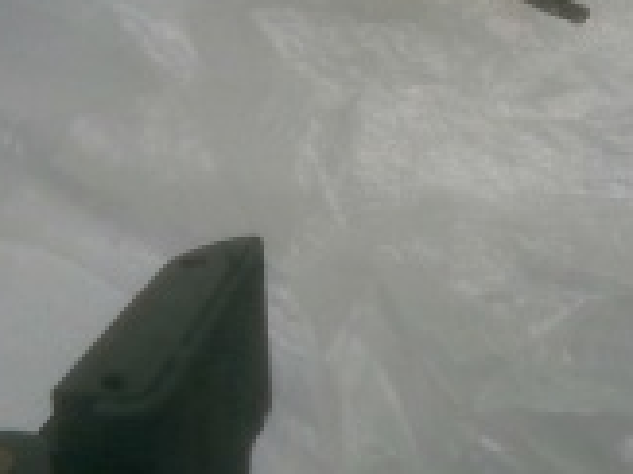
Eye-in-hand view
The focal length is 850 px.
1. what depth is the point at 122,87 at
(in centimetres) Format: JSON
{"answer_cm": 20.5}
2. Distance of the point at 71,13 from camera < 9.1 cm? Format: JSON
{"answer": false}
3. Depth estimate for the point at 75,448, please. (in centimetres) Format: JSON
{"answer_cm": 7.3}
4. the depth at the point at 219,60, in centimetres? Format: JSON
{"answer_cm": 20.4}
